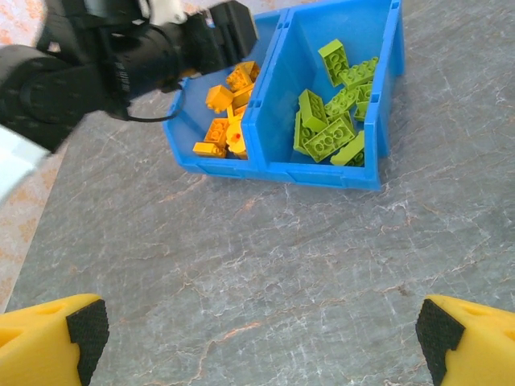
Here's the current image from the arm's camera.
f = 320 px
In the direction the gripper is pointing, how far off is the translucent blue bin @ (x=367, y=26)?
Roughly 0.412 m.
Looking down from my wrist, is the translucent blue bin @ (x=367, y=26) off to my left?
no
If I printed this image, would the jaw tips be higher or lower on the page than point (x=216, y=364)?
Higher.
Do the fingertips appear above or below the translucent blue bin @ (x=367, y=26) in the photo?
Below.
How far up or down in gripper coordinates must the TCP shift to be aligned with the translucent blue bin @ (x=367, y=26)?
0.088 m up.
